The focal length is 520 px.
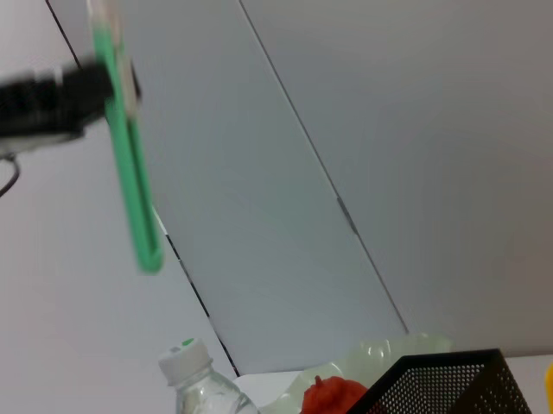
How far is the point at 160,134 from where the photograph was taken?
2.656 ft

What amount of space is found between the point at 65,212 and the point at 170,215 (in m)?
0.16

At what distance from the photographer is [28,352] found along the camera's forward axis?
75.5 cm

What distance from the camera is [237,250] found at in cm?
78.5

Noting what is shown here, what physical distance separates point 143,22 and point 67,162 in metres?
0.26

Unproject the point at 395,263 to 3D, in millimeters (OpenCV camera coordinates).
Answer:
(127, 62, 588)

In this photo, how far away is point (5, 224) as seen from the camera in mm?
777

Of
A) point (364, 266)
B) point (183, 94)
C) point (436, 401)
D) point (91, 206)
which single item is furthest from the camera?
point (91, 206)

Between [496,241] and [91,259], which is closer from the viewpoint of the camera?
[496,241]

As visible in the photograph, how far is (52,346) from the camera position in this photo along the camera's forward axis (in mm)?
773

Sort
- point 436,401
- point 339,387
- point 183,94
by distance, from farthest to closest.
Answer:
1. point 183,94
2. point 339,387
3. point 436,401

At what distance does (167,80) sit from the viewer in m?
0.75

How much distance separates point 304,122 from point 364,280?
0.20 m

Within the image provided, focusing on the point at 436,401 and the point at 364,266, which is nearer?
the point at 436,401

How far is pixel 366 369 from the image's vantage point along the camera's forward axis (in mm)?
556

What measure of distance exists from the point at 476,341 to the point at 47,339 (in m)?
0.59

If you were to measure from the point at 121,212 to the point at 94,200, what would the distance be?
0.05 metres

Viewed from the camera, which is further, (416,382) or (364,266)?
(364,266)

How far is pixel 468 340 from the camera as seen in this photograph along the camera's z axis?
0.56 m

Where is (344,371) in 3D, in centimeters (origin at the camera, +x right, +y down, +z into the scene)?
(6.6, 17.5, 56.3)

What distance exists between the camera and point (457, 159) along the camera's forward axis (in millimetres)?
493

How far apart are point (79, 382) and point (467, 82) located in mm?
674

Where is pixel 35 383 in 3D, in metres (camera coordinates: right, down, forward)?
(-0.350, 0.250, 0.751)
